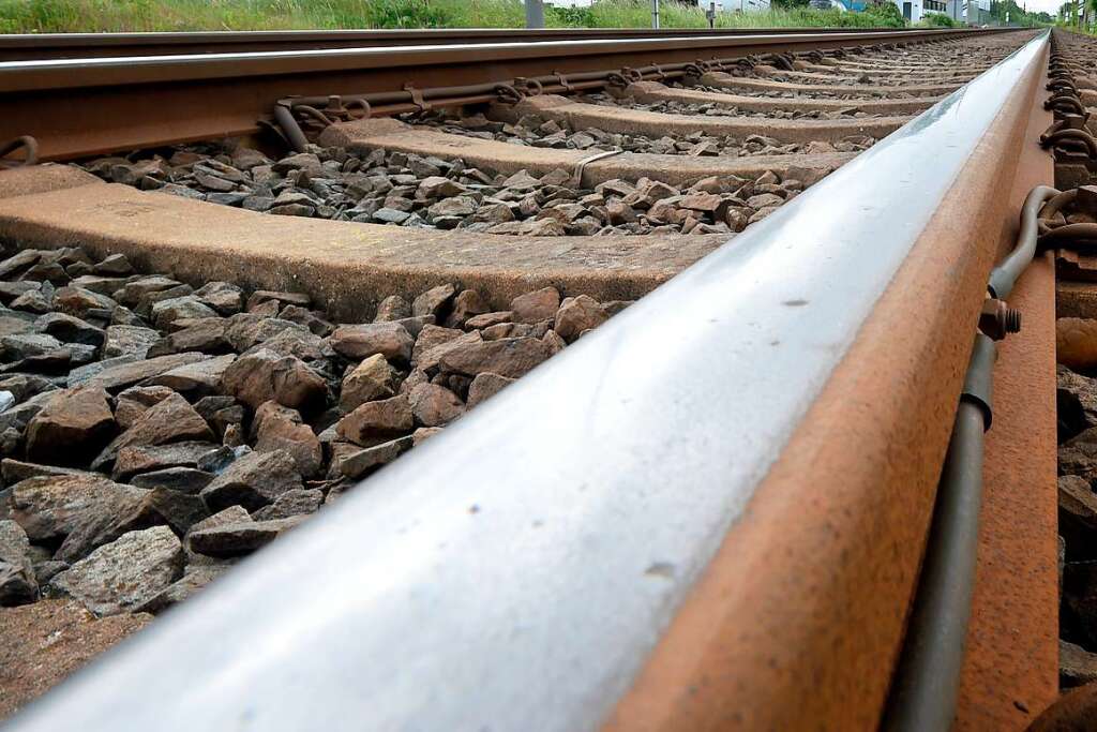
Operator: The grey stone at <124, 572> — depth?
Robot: Maybe 68.3 cm.
